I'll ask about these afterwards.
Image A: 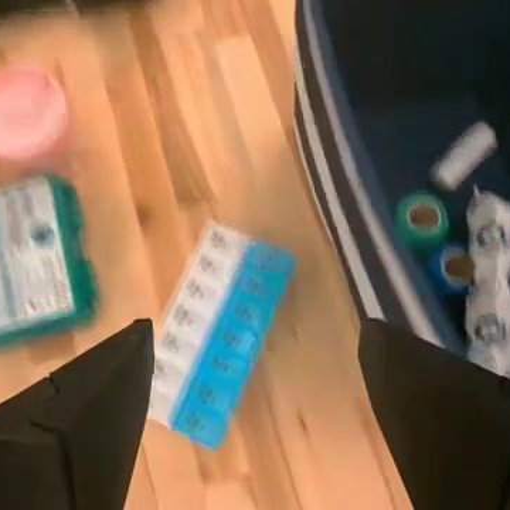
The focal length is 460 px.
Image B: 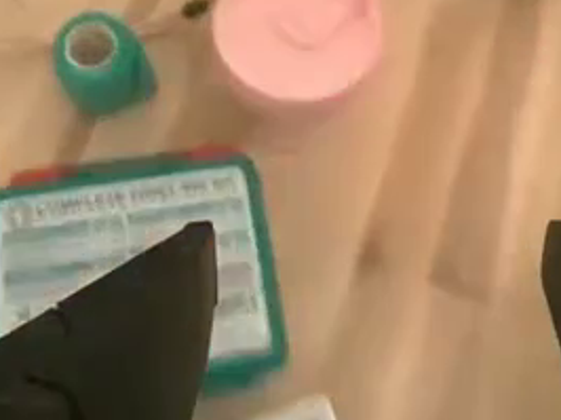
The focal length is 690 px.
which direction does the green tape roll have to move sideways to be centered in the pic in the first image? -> Left
